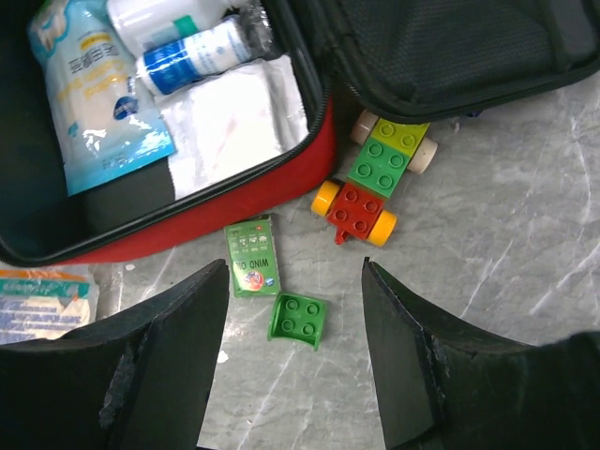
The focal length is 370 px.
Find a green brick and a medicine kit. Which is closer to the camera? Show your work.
Green brick: pixel (380, 166), depth ≈ 25.3 cm
Medicine kit: pixel (419, 61), depth ≈ 20.6 cm
Comparison: 20.6 < 25.3
Answer: medicine kit
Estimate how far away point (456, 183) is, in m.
0.29
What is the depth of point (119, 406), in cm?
6.5
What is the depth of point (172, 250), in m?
0.30
